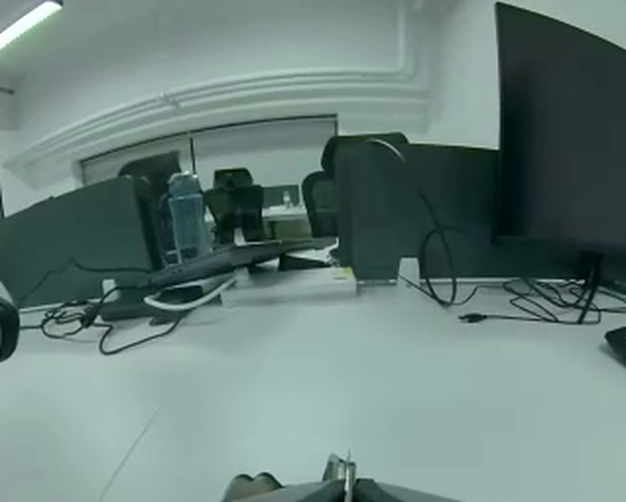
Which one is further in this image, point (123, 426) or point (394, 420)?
point (123, 426)

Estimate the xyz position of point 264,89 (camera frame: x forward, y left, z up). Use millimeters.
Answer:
(3222, 539, 1747)

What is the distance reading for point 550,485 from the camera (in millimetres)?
122

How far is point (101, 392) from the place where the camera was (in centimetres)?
29.5

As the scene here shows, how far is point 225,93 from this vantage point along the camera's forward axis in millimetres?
3256

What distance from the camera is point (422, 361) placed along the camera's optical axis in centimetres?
29.9

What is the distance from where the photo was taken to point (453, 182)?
0.493 metres

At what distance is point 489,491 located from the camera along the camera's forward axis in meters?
0.133

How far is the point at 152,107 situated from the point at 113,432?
398.2 centimetres

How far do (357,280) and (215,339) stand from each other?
281 mm

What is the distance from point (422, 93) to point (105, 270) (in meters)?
3.709

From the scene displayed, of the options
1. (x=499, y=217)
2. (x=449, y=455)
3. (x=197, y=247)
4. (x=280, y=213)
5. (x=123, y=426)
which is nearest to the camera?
(x=449, y=455)

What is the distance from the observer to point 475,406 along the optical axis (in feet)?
0.710

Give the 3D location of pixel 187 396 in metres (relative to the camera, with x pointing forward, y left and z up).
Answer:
(0.277, 0.135, -0.143)

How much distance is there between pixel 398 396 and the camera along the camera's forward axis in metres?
0.245

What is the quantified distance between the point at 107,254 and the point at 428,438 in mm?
677

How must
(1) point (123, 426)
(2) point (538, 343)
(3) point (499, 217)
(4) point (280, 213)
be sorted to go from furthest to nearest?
(4) point (280, 213), (3) point (499, 217), (2) point (538, 343), (1) point (123, 426)

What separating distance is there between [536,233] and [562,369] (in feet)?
0.719

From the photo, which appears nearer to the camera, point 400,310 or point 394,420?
point 394,420

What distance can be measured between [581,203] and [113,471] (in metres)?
0.671

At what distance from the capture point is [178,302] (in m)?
0.504

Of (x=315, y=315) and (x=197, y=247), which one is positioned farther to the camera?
(x=197, y=247)

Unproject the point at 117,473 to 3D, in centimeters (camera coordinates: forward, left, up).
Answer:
(18.1, 17.1, -16.7)
